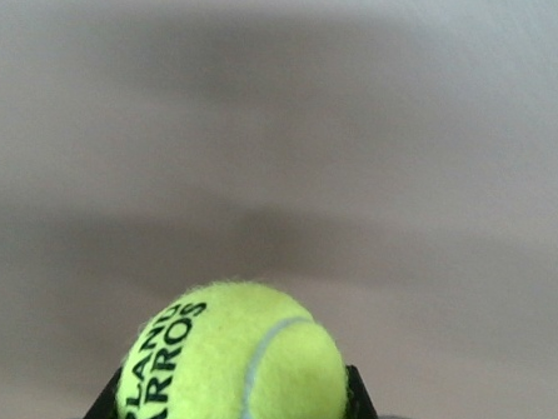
Prompt: How far is it from the yellow-green tennis ball seen at (232, 397) over to the spot at (13, 8)?
1. 14.5 centimetres 2. 20.8 centimetres 3. 10.0 centimetres 4. 30.0 centimetres
Response: 2. 20.8 centimetres

Prompt: Estimate the distance that separates the spot at (486, 230) and the spot at (415, 88).
1. 7.4 centimetres 2. 34.1 centimetres 3. 12.3 centimetres 4. 20.5 centimetres
Response: 1. 7.4 centimetres

Prompt: depth from camera for the spot at (486, 230)
1. 99.1 centimetres 2. 47.0 centimetres 3. 10.6 centimetres 4. 22.3 centimetres
Response: 4. 22.3 centimetres

